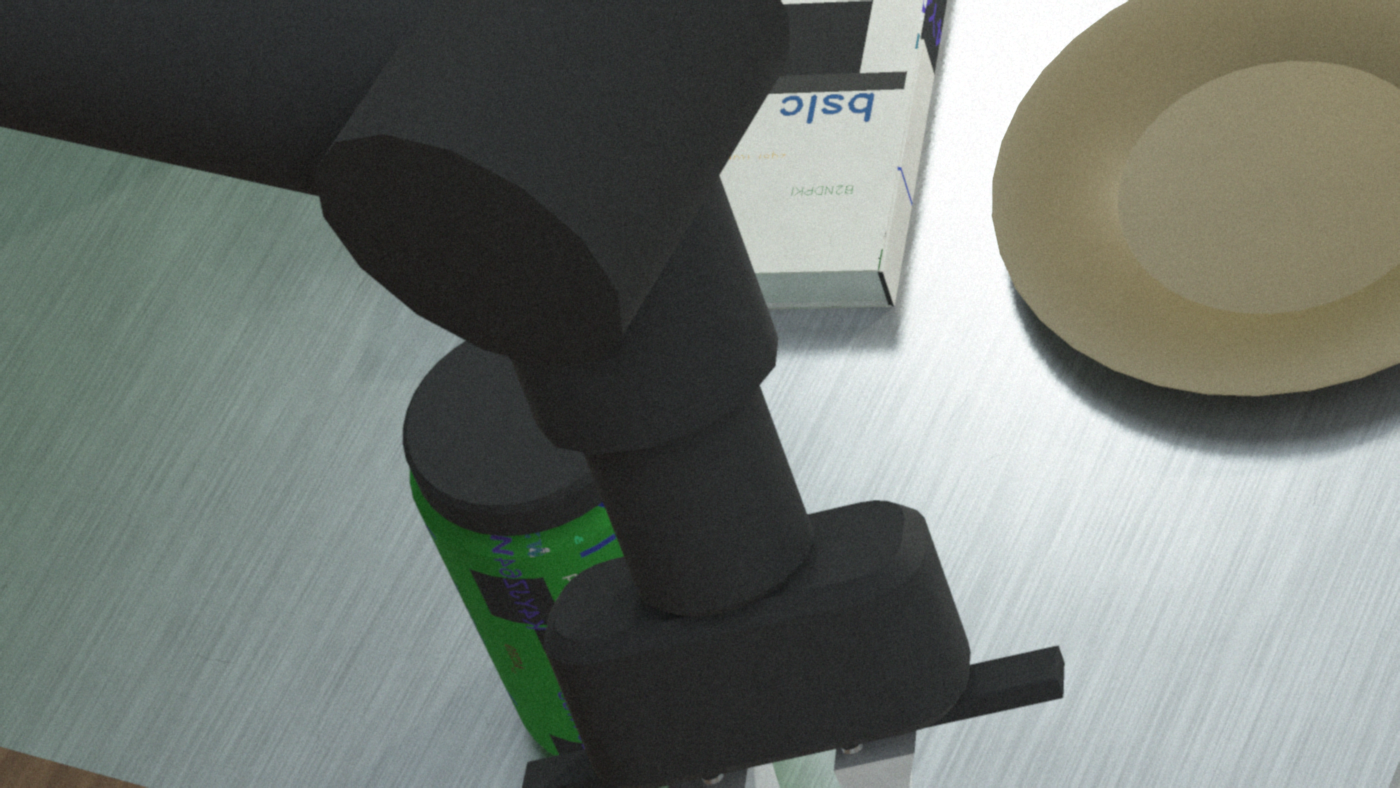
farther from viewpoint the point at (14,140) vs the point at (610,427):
The point at (14,140).
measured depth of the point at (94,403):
1.574m.
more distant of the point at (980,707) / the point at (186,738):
The point at (186,738).
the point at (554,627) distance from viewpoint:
1.022m.
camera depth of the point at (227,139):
0.966m.
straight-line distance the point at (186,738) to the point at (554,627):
0.475m.
